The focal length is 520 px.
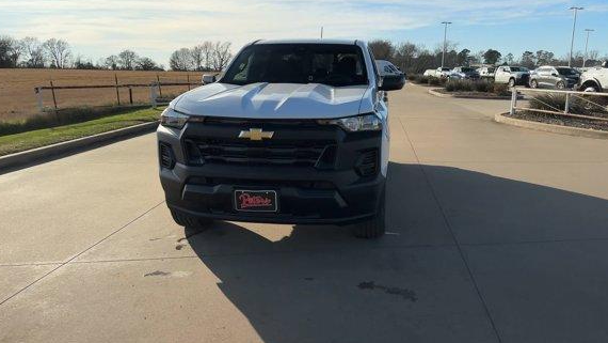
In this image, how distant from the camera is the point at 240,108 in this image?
3927mm

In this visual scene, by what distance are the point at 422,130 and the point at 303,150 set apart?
8.91 metres

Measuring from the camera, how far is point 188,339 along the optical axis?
10.2 feet

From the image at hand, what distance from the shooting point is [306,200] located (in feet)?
12.4

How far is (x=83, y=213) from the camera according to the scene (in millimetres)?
5600

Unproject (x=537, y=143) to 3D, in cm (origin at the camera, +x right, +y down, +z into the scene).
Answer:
(468, -56, 1025)

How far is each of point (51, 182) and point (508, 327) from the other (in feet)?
20.0

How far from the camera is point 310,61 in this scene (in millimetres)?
5559

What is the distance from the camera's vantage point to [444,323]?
3.25 m

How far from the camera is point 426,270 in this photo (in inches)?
159

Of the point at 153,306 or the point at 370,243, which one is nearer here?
the point at 153,306

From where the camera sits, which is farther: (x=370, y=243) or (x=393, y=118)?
(x=393, y=118)

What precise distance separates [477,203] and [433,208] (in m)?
0.58

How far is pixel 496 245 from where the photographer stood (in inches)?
179

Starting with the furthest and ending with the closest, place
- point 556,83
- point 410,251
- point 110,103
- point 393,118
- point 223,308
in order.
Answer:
1. point 556,83
2. point 110,103
3. point 393,118
4. point 410,251
5. point 223,308

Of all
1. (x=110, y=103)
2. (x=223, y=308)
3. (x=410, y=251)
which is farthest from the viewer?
(x=110, y=103)

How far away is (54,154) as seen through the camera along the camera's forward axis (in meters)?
9.09

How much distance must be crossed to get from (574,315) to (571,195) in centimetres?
330

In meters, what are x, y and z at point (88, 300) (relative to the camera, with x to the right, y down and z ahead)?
(-1.50, 0.90, 3.62)

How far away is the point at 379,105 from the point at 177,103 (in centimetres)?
181

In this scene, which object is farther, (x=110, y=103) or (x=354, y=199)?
(x=110, y=103)

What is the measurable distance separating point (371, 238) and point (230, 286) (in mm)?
1487

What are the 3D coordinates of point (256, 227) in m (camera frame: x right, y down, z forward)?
(-0.47, 0.55, 5.09)
